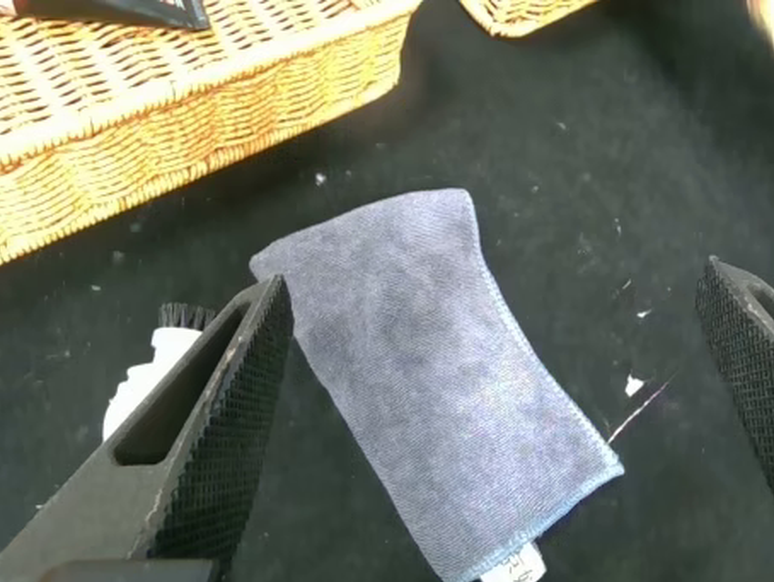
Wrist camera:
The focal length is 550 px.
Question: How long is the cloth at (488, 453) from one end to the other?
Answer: I'd say 0.167 metres.

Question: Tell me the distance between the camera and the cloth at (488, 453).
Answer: Maybe 0.243 metres.

